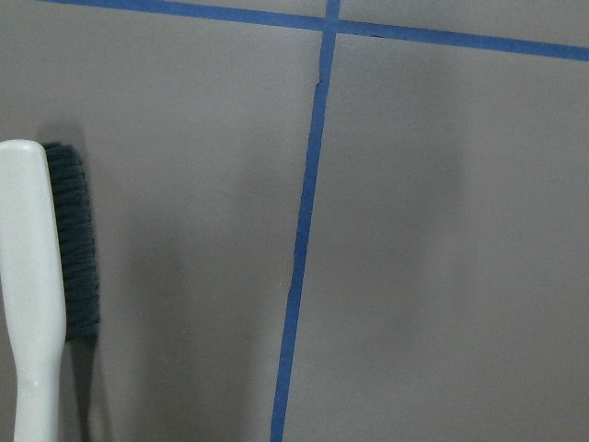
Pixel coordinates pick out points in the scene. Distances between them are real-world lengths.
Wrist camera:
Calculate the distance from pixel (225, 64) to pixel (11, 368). around 11.5 inches
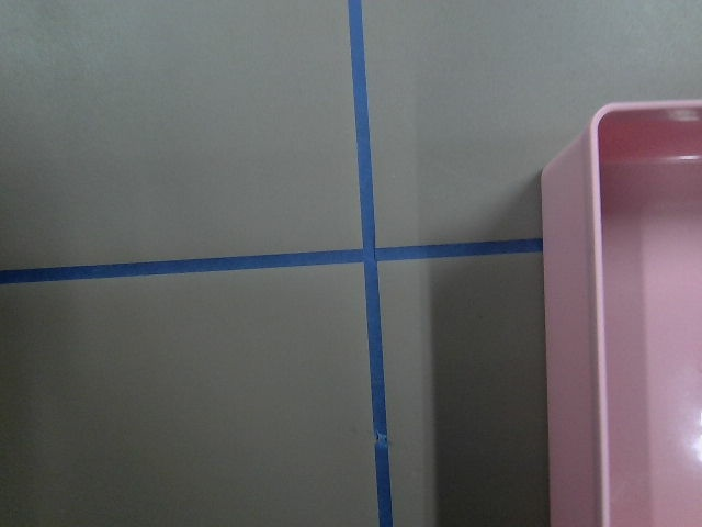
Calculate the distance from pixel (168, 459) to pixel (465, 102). around 13.7 inches
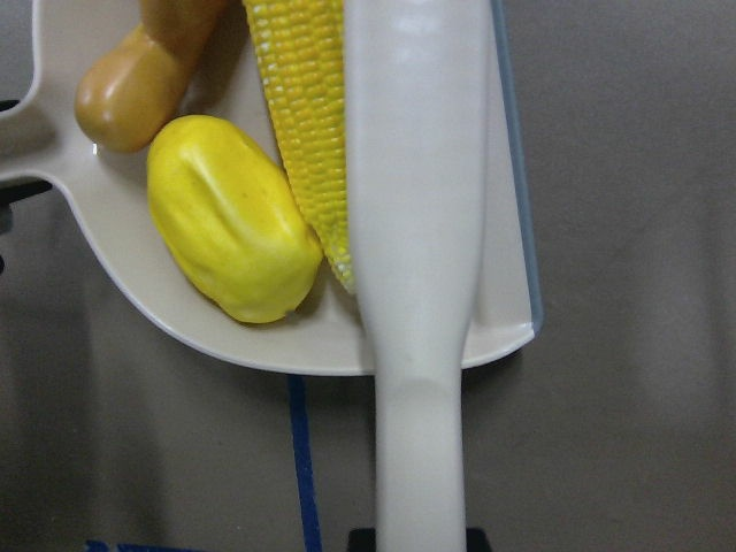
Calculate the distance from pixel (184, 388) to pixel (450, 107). around 9.2 inches
